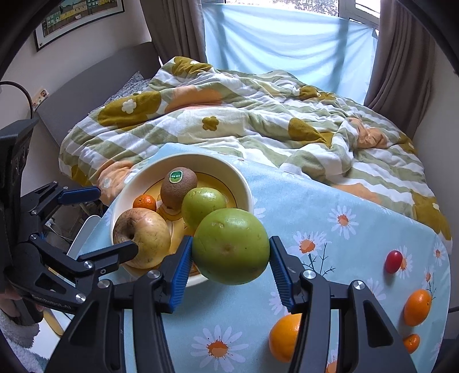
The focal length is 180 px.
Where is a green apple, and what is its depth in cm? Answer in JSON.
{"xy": [230, 249], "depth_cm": 9.2}
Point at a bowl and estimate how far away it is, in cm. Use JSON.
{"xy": [214, 172], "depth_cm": 26.8}
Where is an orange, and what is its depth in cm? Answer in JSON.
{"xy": [284, 332], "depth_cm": 12.2}
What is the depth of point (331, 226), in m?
0.22
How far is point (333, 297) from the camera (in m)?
0.06
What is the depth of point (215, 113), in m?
0.64
